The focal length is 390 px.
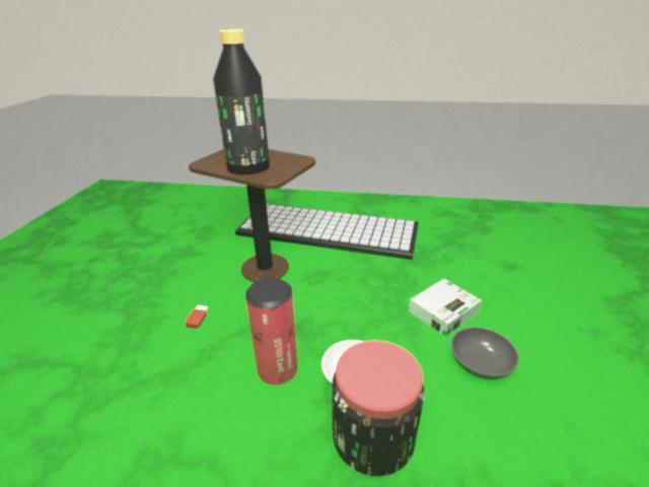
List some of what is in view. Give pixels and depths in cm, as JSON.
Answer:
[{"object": "box", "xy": [444, 306], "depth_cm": 56.9}, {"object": "bottle", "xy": [240, 108], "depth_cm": 50.0}, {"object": "bowl", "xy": [484, 353], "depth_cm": 52.0}, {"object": "keyboard", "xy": [339, 231], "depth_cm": 77.5}]

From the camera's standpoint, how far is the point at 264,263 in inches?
26.59

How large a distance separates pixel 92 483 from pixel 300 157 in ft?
1.552

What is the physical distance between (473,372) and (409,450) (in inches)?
5.53

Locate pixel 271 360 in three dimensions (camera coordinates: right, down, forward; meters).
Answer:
(-0.063, 0.138, 0.459)

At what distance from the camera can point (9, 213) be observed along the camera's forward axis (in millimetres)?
2270

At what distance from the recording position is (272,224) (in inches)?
31.64

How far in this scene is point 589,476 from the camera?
1.277ft

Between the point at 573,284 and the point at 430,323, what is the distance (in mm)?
276

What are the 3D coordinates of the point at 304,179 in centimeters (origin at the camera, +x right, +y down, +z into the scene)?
(-13.4, -43.6, 263.9)

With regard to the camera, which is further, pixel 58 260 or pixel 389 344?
pixel 58 260

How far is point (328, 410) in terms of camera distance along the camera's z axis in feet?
1.498

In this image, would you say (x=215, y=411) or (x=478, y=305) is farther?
(x=478, y=305)

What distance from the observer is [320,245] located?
2.470ft

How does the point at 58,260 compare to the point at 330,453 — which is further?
the point at 58,260

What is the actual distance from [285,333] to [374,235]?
1.196ft

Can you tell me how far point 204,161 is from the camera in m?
0.596

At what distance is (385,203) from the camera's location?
0.917m
